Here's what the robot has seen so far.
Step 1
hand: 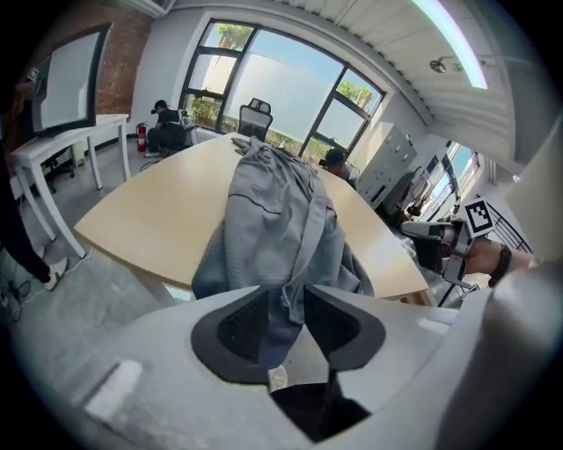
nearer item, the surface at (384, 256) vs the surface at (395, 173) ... surface at (384, 256)
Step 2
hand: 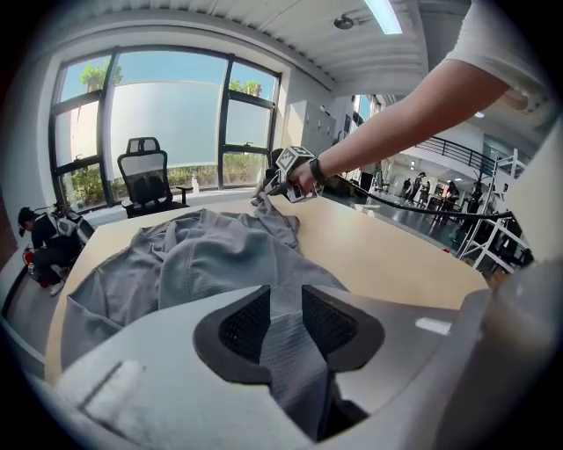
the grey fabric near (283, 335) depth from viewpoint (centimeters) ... 11
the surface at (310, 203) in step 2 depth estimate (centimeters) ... 62
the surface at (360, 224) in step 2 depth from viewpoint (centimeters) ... 47
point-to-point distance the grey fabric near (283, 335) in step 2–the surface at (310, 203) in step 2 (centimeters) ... 56
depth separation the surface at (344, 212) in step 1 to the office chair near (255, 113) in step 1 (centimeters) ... 104
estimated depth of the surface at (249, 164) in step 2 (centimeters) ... 217
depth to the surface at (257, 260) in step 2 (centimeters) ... 21
